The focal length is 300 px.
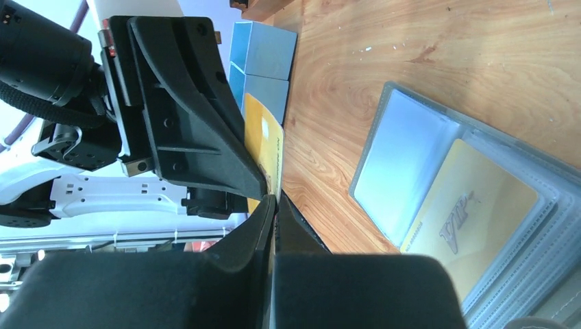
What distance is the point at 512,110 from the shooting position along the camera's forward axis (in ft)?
0.480

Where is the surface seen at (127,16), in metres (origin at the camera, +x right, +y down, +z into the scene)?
(-0.092, -0.083, 0.166)

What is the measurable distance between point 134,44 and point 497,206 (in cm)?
20.6

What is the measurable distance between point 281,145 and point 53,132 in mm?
269

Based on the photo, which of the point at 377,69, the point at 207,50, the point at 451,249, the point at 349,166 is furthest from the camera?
the point at 349,166

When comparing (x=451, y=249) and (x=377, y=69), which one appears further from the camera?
(x=377, y=69)

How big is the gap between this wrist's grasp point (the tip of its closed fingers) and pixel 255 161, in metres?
0.027

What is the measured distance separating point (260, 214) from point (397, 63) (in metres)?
0.181

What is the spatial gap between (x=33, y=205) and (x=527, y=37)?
0.563m

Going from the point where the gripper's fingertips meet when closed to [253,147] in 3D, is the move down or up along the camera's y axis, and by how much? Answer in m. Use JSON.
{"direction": "up", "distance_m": 0.028}

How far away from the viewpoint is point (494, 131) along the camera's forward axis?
15.1 cm

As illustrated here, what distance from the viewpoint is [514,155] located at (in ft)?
0.434

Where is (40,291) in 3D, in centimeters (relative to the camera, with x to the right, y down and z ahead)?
(-2.6, 1.3, 3.0)

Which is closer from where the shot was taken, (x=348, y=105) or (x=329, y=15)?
(x=348, y=105)

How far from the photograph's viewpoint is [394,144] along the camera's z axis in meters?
0.207

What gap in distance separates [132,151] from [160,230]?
0.706m

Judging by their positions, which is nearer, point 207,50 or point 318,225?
point 207,50

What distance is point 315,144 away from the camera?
0.375 metres

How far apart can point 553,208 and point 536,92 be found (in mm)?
58

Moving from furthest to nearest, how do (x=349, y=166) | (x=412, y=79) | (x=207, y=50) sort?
(x=349, y=166)
(x=412, y=79)
(x=207, y=50)

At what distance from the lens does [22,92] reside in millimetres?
207

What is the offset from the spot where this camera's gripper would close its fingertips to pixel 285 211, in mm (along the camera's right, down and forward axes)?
(5, 0, -32)

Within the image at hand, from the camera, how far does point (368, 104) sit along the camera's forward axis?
265 millimetres

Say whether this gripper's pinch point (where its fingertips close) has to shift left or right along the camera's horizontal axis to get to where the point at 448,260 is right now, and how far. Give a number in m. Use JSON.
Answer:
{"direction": "right", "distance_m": 0.091}

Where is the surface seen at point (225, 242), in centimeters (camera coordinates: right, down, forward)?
(-1.8, 2.3, 8.6)

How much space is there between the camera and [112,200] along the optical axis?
1.480ft

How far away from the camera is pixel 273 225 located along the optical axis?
104 millimetres
